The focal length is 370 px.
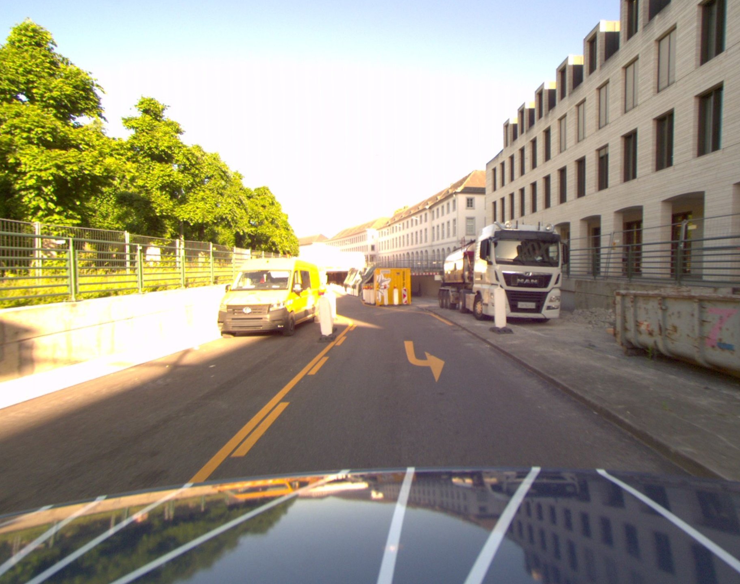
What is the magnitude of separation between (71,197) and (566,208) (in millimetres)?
27140

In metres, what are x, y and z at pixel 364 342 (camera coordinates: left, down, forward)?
(0.05, 1.41, 10.45)

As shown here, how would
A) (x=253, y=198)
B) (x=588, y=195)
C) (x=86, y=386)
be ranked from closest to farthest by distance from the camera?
(x=86, y=386)
(x=588, y=195)
(x=253, y=198)

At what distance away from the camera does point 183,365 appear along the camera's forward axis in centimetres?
858

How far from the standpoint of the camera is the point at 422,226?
240 ft

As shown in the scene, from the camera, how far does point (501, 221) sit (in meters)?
37.8

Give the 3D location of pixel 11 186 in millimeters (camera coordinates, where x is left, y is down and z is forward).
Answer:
(12702, -3833, 14891)

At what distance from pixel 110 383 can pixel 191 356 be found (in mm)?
2381

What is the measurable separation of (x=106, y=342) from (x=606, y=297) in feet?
46.3

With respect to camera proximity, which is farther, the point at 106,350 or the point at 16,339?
the point at 106,350

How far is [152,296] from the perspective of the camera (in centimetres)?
1098

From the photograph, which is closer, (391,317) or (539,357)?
(539,357)

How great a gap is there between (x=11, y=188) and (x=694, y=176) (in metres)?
28.0

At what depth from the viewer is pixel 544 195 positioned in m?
28.1

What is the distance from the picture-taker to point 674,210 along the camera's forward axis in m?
18.4

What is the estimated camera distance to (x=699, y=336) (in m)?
4.76

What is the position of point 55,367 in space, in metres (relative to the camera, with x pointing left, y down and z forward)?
(5.44, 1.31, 7.25)

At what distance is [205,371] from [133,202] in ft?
64.5

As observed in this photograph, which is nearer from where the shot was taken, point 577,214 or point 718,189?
point 718,189

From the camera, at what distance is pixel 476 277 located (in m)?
13.6

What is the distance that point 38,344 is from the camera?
6.93 meters

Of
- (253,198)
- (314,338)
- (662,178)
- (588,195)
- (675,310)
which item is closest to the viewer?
(675,310)

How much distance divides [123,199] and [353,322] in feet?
55.9
